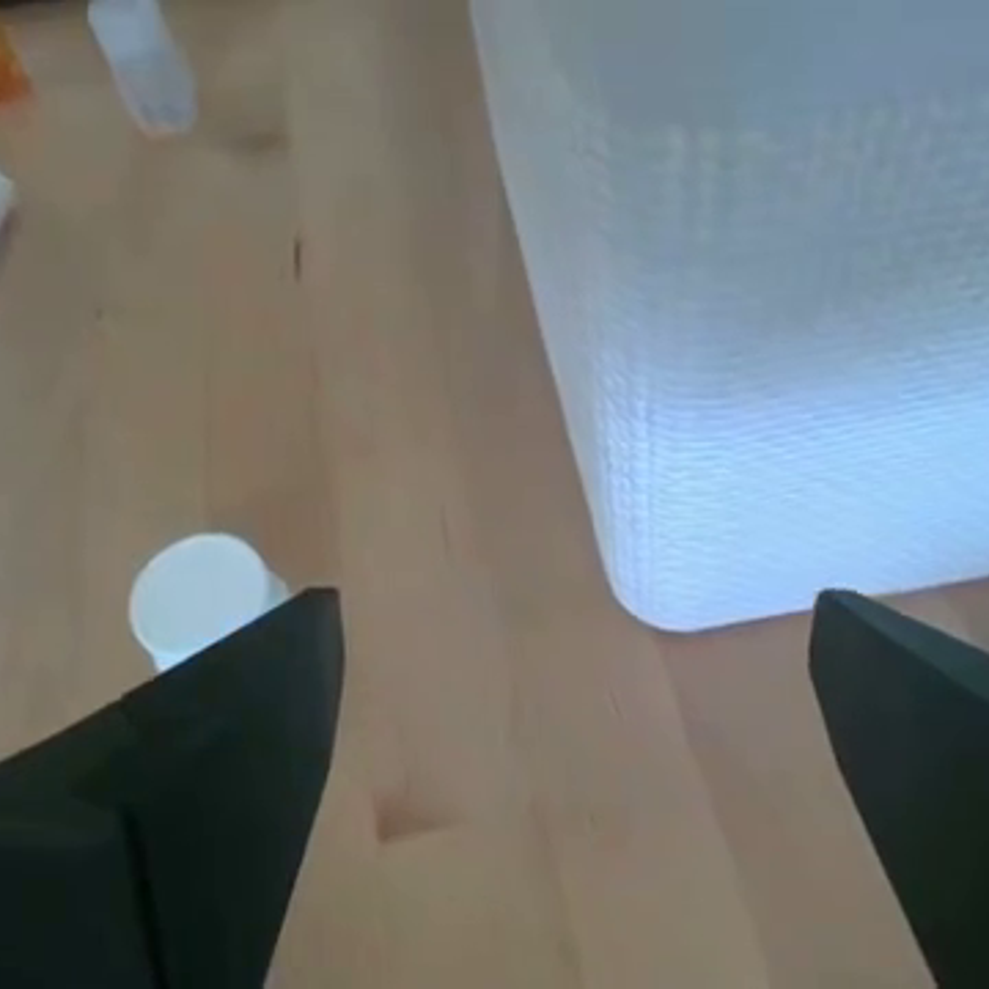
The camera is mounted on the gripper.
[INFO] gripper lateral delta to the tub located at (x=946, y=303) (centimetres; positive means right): 6.5
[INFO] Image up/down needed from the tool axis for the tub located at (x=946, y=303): up
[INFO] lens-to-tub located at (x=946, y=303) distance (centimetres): 15.1
